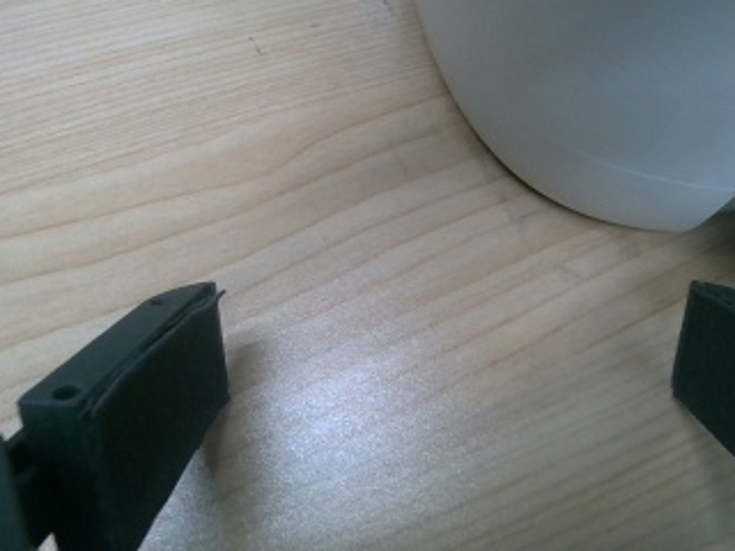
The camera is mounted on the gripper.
From the camera's viewpoint, the farther of pixel [720, 58] and pixel [256, 138] is pixel [256, 138].
Looking at pixel [161, 92] and pixel [628, 361], what sits nearer the lens is pixel [628, 361].
The scene depth at pixel [563, 301] is 4.2 in.
The photo places pixel [529, 106] at a depth of 3.8 in.
In this image, the depth of pixel [685, 285] is roughly 4.2 in.
